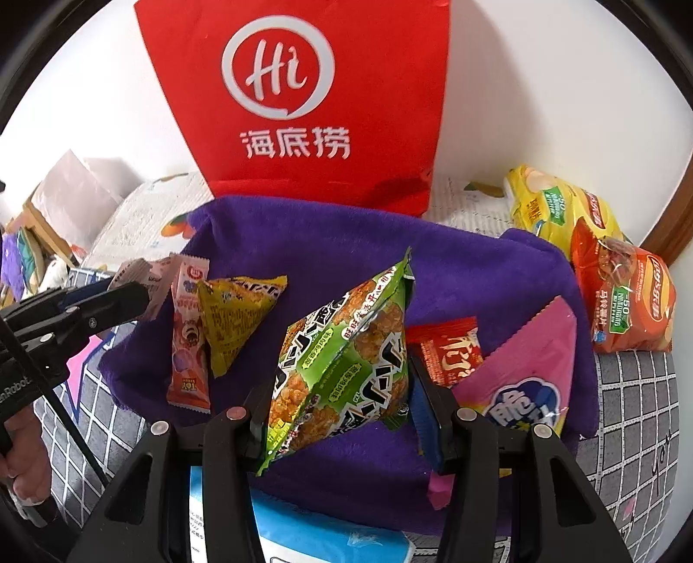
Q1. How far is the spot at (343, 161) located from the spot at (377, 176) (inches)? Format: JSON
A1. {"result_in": 1.2}

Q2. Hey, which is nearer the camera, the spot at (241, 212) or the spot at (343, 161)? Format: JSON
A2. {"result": "spot at (343, 161)"}

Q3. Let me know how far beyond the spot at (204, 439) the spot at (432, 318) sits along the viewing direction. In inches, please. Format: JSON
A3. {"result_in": 5.1}

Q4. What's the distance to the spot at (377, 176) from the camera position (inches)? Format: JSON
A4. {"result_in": 7.7}

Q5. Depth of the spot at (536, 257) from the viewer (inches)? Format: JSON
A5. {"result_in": 7.0}

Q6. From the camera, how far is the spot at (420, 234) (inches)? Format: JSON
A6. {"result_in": 8.0}

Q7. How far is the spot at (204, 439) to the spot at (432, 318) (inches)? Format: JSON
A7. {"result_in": 6.6}

